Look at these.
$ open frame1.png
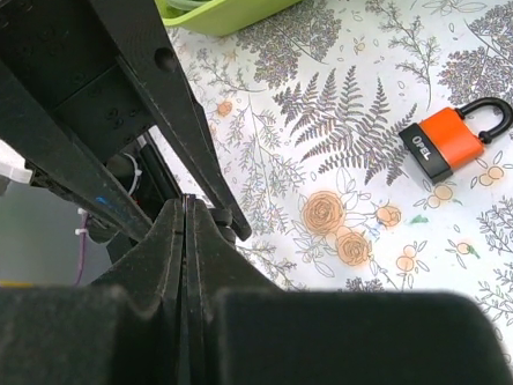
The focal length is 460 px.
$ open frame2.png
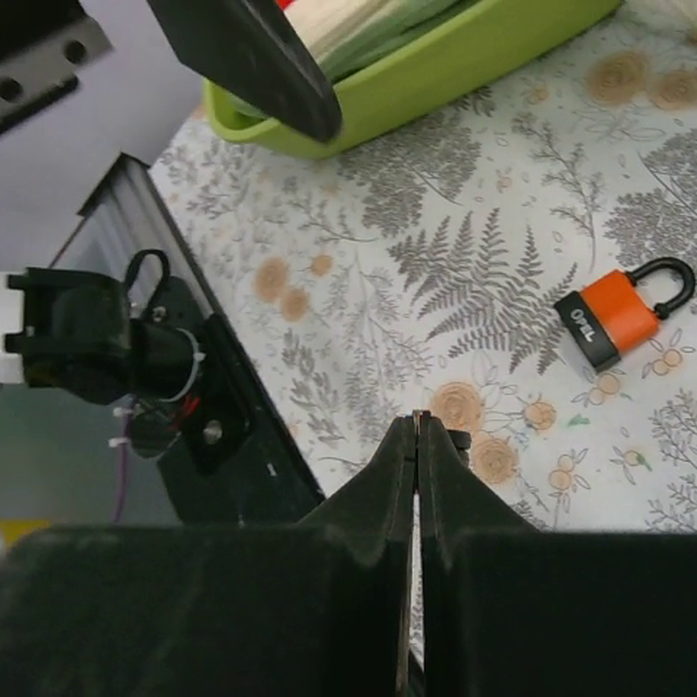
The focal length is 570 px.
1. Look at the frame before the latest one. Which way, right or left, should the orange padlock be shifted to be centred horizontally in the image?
Left.
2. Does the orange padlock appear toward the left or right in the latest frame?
Right.
